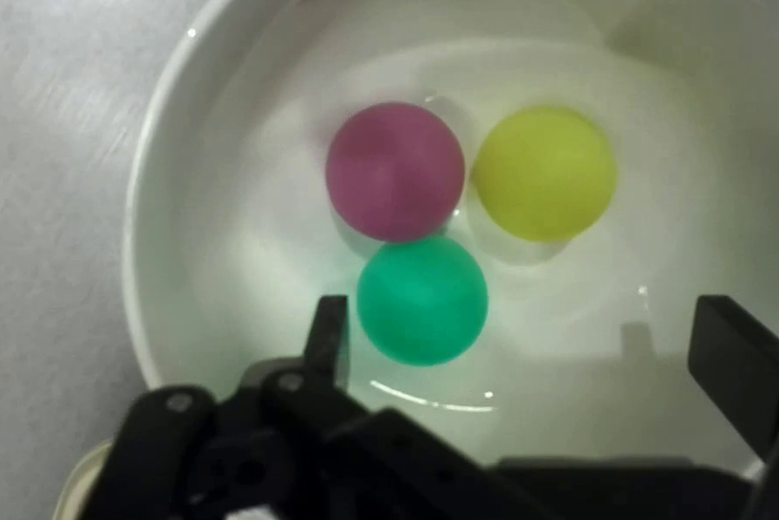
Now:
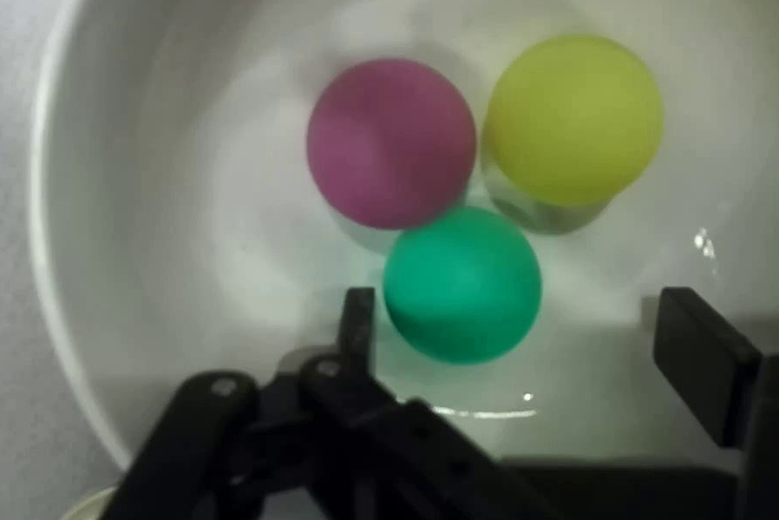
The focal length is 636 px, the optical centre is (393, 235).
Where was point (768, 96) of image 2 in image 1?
[701, 172]
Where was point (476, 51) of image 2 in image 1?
[473, 106]
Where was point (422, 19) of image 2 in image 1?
[432, 75]
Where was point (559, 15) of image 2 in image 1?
[543, 85]
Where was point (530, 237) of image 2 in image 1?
[497, 265]
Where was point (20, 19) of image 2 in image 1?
[97, 31]
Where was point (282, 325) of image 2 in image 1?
[286, 313]
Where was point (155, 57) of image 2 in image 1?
[229, 86]
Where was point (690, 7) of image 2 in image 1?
[647, 93]
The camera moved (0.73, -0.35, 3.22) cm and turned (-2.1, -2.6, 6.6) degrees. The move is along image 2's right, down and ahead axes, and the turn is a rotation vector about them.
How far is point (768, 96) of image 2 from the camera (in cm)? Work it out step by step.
In image 1: (701, 172)
Lens distortion: small
Corrected for the turn = (701, 172) rotated by (2.1, 2.6, -6.6) degrees = (728, 109)
Shift in x = 728 − 768 = -40 px
Pixels from centre = 728 − 393 = 335 px
Depth = (focal length × move right − pixels from centre × move ahead) ÷ shift = (636 × 0.73 − 335 × 3.22) ÷ (-40) = (464.28 − 1078.7) ÷ (-40) = -614.42 ÷ (-40) = 15.4 cm
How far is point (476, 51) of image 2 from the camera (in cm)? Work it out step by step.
In image 1: (473, 106)
Lens distortion: small
Corrected for the turn = (473, 106) rotated by (2.1, 2.6, -6.6) degrees = (486, 71)
Shift in y = 71 − 51 = 20 px
Pixels from centre = 71 − 235 = -164 px
Depth = (focal length × move down − pixels from centre × move ahead) ÷ shift = (636 × (-0.35) − (-164) × 3.22) ÷ 20 = (-222.6 − (-528.08)) ÷ 20 = 305.48 ÷ 20 = 15.3 cm
